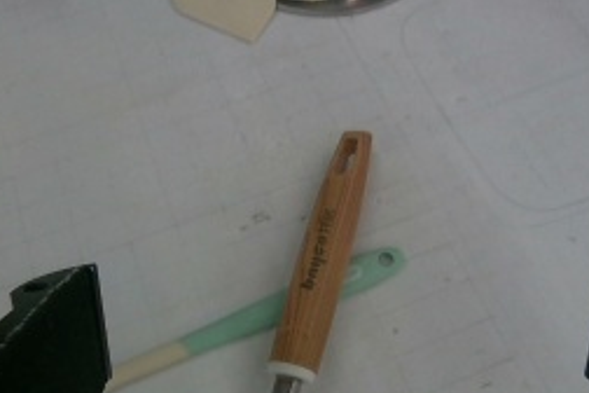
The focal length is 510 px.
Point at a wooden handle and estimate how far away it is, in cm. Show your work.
Pixel: (328, 244)
Edges: (302, 247), (349, 260)
Apparent size = √((349 − 302)² + (260 − 247)²) = 49 px
Real size ≈ 2.1 cm
Distance = focal length × real size ÷ apparent size = 510 × 2.1 ÷ 49 = 21.9 cm
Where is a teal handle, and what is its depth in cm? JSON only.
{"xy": [377, 265], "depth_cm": 23.2}
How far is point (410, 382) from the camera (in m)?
0.22
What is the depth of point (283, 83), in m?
0.28
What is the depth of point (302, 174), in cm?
25.7
